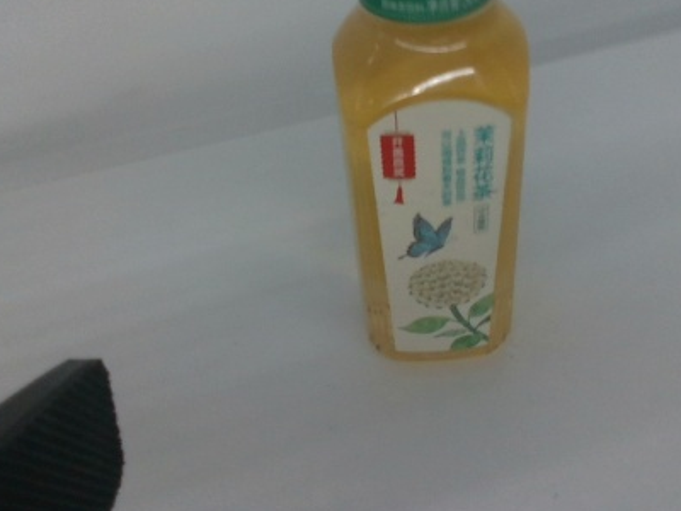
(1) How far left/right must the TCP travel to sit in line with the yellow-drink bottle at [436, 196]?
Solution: Right by 1.3cm
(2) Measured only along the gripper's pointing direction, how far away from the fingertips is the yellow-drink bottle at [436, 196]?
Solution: ~13.4cm
